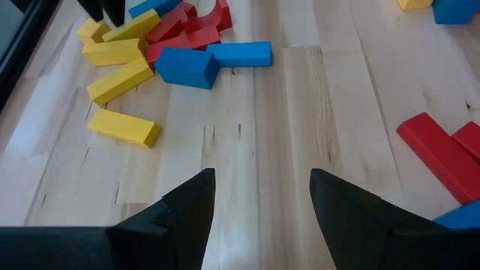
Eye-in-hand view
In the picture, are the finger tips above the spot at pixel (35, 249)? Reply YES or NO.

YES

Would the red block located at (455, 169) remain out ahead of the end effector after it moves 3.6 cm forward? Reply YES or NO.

YES

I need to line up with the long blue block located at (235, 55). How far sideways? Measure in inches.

0.7 in left

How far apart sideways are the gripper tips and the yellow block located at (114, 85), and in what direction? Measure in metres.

0.158 m left

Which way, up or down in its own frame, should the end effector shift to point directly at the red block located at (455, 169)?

down

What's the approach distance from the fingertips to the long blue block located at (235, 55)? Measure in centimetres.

19.0 cm

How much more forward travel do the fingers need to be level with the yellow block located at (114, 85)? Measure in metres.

0.185 m

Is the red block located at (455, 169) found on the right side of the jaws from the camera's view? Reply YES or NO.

YES

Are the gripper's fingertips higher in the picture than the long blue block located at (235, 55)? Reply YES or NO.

NO

